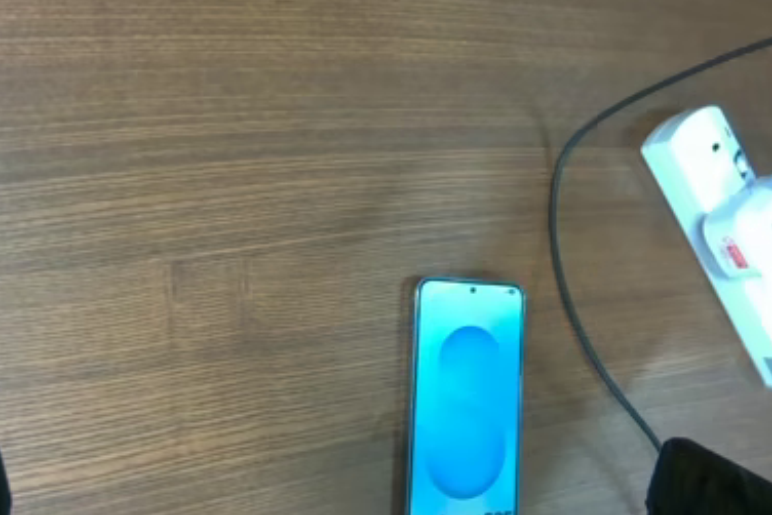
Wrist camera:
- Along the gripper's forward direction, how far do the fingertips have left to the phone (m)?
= 0.215
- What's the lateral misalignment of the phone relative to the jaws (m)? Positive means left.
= -0.071
